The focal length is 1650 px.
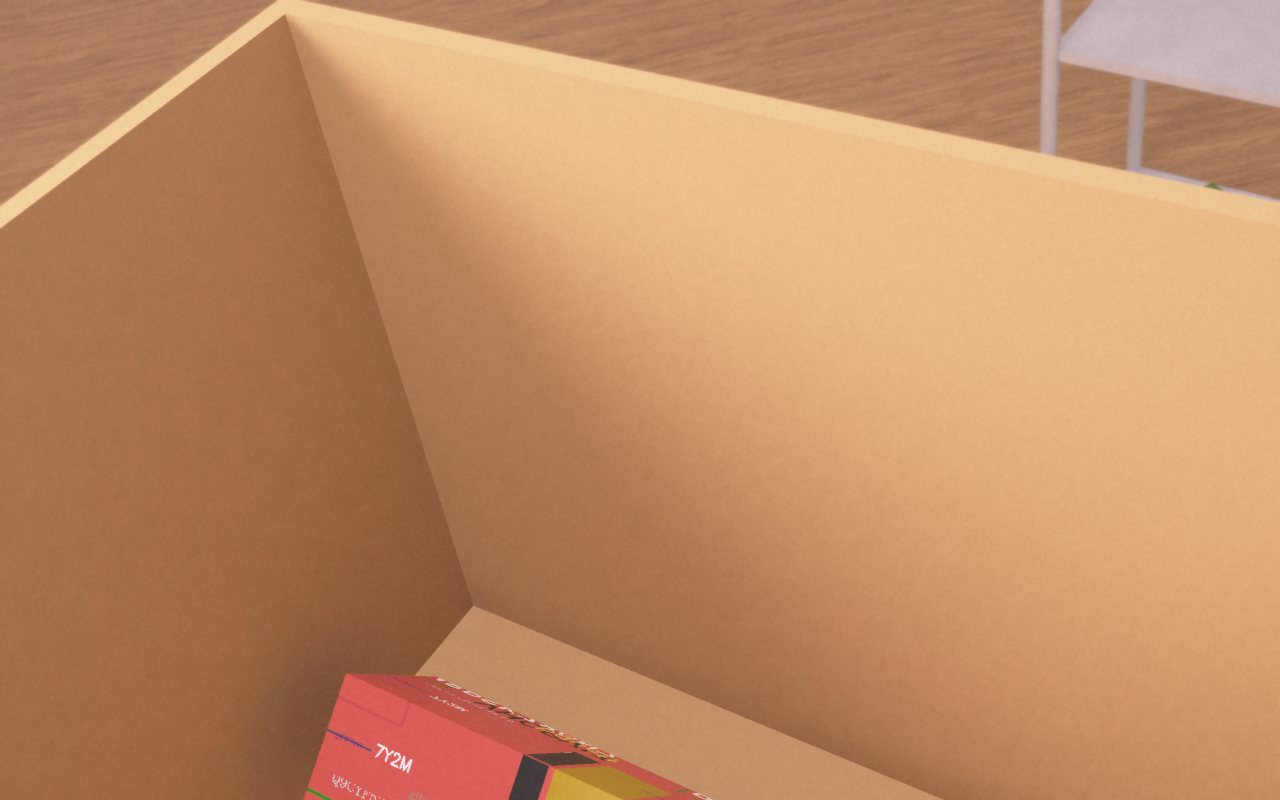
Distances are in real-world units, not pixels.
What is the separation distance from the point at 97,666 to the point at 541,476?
130 mm

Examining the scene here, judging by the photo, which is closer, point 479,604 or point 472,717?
point 472,717

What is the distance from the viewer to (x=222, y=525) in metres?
0.42

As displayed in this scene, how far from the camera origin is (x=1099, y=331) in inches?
12.65

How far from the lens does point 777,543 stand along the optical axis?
425mm

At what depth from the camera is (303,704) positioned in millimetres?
475

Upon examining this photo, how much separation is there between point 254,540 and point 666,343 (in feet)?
0.41

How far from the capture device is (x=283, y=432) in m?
0.43

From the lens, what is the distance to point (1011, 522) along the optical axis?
0.37 m

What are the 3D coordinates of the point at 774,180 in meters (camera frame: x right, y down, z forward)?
(0.028, -0.046, 0.343)

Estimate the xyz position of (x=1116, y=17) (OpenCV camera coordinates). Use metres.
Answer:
(0.492, -0.395, 1.705)

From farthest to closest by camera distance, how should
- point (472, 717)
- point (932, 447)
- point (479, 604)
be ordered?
point (479, 604)
point (472, 717)
point (932, 447)

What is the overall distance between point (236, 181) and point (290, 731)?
0.546ft

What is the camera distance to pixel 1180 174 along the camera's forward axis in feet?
6.60

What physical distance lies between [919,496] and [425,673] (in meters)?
0.20

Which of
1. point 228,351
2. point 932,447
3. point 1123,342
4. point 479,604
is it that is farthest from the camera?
point 479,604

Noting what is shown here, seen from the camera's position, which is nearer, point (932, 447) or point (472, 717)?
point (932, 447)

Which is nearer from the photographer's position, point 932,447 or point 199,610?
point 932,447

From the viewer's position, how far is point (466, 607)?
535 mm

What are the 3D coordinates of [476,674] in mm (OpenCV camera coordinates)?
(-51, 86, 517)

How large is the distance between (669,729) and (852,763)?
0.06 meters

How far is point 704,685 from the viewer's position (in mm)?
491

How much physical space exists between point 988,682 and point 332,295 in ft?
0.65
